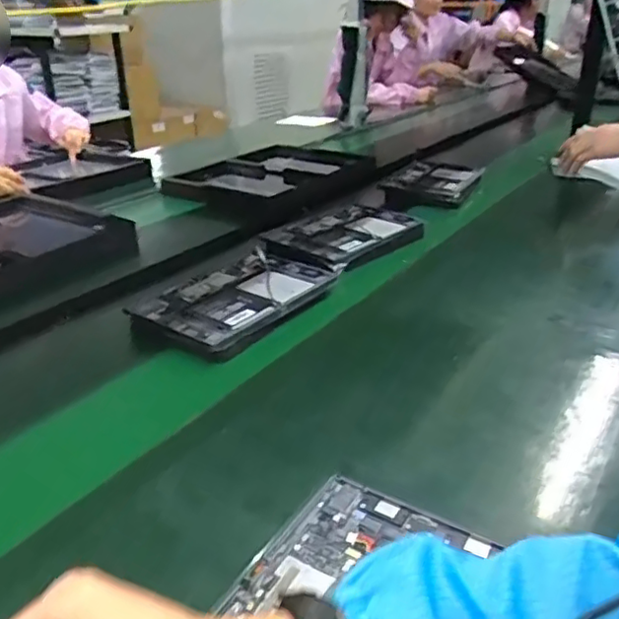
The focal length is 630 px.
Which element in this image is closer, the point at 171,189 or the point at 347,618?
the point at 347,618

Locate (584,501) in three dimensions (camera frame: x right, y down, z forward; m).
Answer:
(0.242, 0.169, 0.556)

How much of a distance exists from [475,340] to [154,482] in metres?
0.446

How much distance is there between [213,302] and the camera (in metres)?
0.837

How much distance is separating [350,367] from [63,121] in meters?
1.383

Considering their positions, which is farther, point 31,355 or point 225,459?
point 31,355

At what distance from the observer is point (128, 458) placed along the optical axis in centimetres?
64.3

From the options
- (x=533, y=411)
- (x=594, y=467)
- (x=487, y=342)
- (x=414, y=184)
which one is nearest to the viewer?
(x=594, y=467)

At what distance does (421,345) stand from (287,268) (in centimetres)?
24.9

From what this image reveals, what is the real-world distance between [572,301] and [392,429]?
1.310 feet

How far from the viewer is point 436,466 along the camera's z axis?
24.15 inches

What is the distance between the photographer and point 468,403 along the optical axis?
682mm

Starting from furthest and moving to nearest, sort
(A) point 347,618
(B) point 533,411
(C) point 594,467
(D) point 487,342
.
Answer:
(D) point 487,342 > (B) point 533,411 > (C) point 594,467 > (A) point 347,618

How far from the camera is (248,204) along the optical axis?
1.278 metres

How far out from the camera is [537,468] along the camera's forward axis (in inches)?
23.44

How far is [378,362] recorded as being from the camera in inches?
29.76

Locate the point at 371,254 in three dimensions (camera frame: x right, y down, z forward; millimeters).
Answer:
(98, -87, 1008)

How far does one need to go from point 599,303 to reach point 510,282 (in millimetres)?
126

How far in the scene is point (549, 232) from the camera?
54.15 inches

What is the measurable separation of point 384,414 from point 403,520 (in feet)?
0.615

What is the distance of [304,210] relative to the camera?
1248mm

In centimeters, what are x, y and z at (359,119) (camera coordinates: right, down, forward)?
(16.5, -62.8, 209.1)

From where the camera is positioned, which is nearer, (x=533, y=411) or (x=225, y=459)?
(x=225, y=459)
